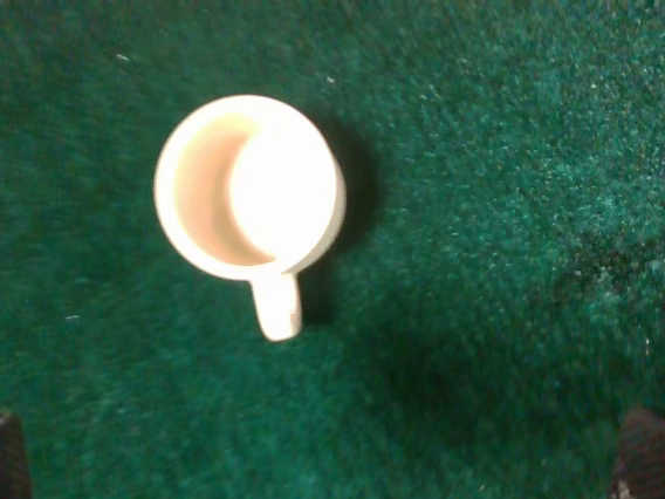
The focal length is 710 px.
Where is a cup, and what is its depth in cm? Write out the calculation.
Position in the image: (249, 184)
Edges: (179, 124), (319, 258)
Size in pixels = sqrt((319 - 179)**2 + (258 - 124)**2) = 194 px
True size ~ 4.8 cm
Distance = focal length * true size / size in pixels = 710 * 4.8 / 194 = 17.6 cm
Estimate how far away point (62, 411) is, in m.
0.210
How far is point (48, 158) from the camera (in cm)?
21.2
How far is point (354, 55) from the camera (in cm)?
19.7
